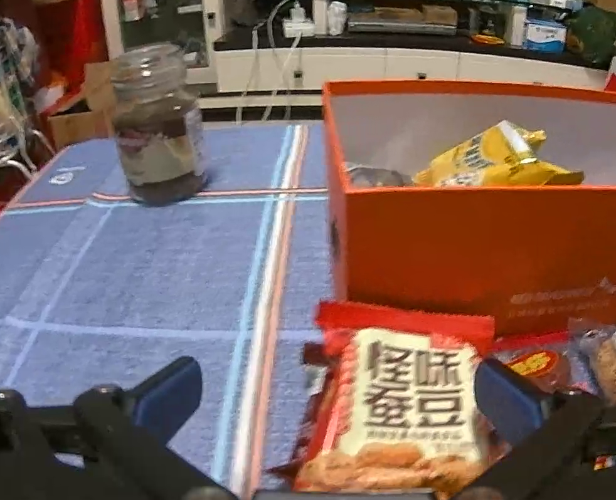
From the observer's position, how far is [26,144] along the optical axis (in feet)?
4.024

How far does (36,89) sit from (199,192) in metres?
1.290

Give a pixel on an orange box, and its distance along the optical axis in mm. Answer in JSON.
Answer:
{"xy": [537, 241], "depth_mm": 204}

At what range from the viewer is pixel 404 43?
55.08 inches

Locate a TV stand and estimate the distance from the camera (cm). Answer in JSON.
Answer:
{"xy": [394, 53], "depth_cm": 140.5}

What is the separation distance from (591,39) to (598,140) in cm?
126.1

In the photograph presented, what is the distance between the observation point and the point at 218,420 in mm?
226

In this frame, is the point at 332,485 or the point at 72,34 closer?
the point at 332,485

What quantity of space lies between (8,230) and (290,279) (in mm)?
296

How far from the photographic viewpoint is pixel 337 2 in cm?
142.2

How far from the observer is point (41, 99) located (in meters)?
1.354

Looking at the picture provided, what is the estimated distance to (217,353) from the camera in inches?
10.33

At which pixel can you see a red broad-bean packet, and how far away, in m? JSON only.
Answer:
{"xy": [406, 410], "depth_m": 0.169}

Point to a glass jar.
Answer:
[159, 123]

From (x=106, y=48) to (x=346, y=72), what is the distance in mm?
959

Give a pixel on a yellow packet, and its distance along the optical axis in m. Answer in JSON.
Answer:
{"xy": [493, 156], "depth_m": 0.246}

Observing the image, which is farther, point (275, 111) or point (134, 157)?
point (275, 111)

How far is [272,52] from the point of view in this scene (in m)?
1.452

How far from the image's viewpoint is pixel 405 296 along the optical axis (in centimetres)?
22.2

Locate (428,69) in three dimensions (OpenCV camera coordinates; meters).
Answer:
(0.386, -0.596, 1.419)

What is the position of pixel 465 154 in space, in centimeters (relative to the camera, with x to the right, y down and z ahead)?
(9.5, -5.9, 27.0)

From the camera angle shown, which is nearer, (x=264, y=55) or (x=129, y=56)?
(x=129, y=56)
